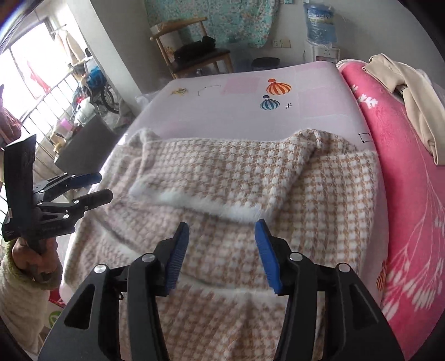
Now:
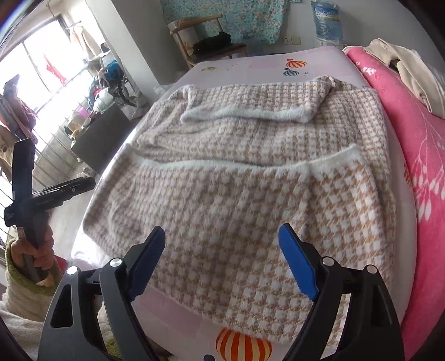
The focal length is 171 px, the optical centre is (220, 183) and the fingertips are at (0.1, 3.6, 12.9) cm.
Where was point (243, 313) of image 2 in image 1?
out of view
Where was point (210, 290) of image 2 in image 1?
out of view
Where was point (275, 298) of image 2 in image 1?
out of view
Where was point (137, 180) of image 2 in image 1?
[99, 255]
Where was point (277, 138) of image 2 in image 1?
[224, 246]
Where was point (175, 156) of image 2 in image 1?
[127, 241]
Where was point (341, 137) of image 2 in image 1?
[305, 249]
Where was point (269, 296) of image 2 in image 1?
out of view
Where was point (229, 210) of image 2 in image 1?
[171, 318]
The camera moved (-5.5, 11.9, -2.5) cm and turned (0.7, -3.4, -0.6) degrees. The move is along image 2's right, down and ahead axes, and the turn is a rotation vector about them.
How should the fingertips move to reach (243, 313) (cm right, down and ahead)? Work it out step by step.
In image 1: out of view, so can't triangulate
Estimated depth ≈ 11.8 cm
Right of the camera ≈ 2.0 cm
Down from the camera ≈ 11.5 cm
Offset = (right, down, depth) - fingertips = (2.0, 11.5, 11.8) - (0.1, 3.6, 12.9) = (1.9, 7.9, -1.1) cm
Between the fingers? no
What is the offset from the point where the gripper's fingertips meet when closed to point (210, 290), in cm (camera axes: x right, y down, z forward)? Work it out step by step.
In image 1: out of view, so can't triangulate
Estimated depth ≈ 13.6 cm
Right of the camera ≈ -1.0 cm
Down from the camera ≈ 9.9 cm
Offset = (right, down, depth) - fingertips = (-1.0, 9.9, 13.6) - (0.1, 3.6, 12.9) = (-1.1, 6.3, 0.7) cm
Between the fingers? no
